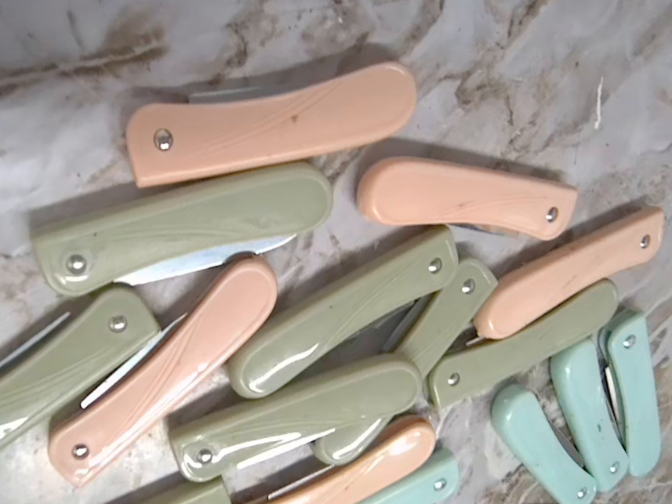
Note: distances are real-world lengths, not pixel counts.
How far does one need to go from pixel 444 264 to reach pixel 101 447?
5.61 inches

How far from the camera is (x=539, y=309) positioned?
0.243 metres

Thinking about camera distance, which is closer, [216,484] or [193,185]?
[193,185]

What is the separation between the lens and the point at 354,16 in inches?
7.52

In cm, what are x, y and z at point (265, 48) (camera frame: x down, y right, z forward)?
(-5.9, -2.4, 17.8)

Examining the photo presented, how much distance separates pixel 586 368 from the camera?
268 mm

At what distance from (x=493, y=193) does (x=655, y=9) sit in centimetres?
10.0

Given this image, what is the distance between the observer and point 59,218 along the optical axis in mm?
155

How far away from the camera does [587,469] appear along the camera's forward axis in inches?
11.51

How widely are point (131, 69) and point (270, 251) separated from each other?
7.0 centimetres

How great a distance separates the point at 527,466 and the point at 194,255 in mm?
198

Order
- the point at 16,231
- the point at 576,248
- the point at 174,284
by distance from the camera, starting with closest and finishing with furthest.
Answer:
1. the point at 16,231
2. the point at 174,284
3. the point at 576,248

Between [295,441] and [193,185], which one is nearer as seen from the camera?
[193,185]

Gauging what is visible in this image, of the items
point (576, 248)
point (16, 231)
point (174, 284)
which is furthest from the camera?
point (576, 248)

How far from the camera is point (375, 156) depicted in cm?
20.4

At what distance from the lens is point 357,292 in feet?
0.654

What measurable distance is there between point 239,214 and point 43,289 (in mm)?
67

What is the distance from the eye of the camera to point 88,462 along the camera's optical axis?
16.2cm

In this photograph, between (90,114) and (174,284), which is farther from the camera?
(174,284)

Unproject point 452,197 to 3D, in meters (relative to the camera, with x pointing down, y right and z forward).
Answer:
(-0.017, 0.041, 0.210)

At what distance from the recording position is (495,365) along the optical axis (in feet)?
0.787

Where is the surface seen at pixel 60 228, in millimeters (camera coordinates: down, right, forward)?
(-7, -81, 147)

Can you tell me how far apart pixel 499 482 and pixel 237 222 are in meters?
0.193
